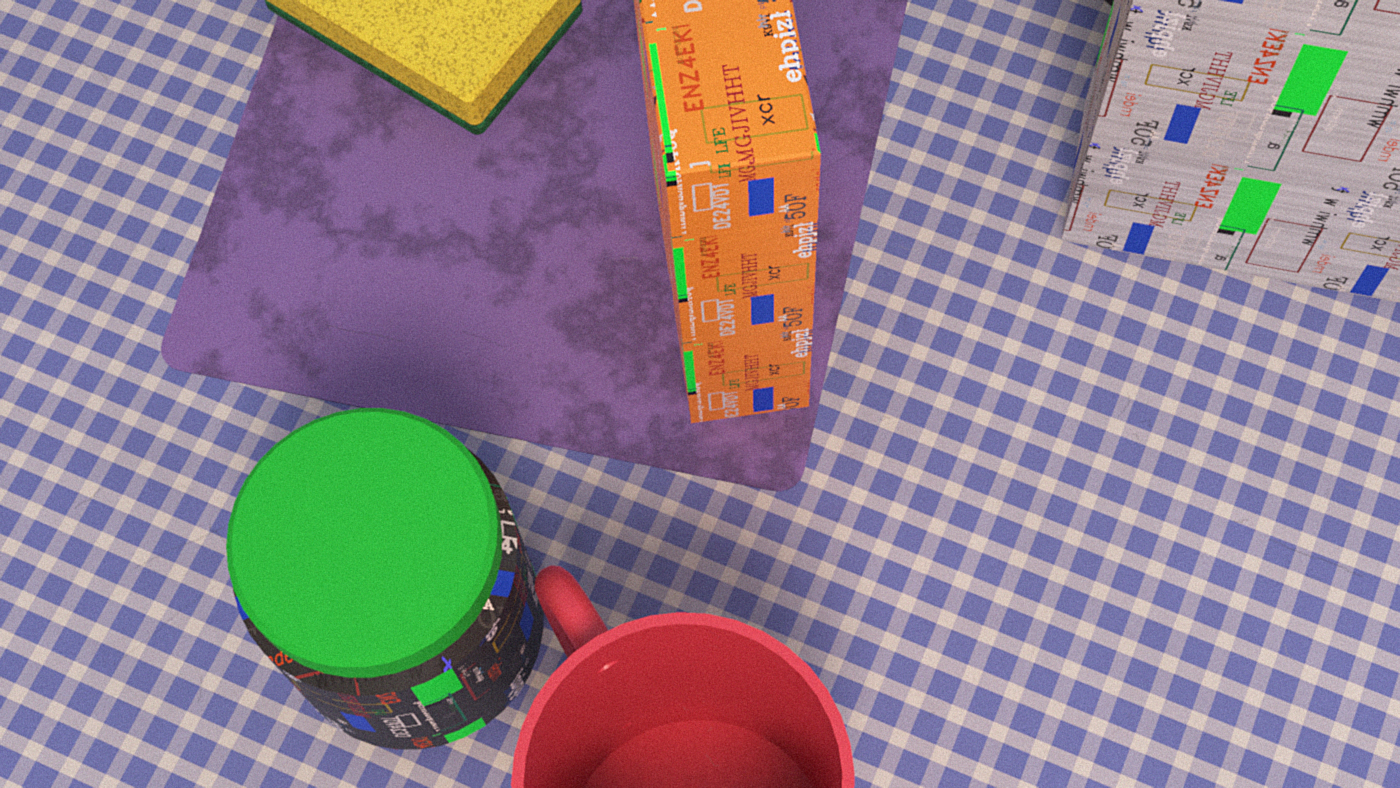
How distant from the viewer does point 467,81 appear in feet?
2.19

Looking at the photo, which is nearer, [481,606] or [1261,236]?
[481,606]

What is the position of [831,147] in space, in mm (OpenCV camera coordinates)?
(45, -84, 681)

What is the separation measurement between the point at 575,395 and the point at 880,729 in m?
0.15

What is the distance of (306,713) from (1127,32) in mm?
317

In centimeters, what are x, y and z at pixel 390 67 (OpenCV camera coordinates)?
(-10.6, -11.2, 68.2)

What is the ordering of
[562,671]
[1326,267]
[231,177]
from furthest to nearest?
1. [231,177]
2. [1326,267]
3. [562,671]

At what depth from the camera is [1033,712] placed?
606 millimetres

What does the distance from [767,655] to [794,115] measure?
0.14 meters

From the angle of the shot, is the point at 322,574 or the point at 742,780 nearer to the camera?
the point at 322,574

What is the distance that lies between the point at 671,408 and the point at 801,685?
16.0 centimetres

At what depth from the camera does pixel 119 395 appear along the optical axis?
0.66 m

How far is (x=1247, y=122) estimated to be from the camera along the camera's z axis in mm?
574

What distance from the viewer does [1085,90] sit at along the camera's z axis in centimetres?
68.7

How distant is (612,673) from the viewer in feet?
1.74

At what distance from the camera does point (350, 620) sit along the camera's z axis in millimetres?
524

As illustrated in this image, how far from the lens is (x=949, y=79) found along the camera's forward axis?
2.265 ft
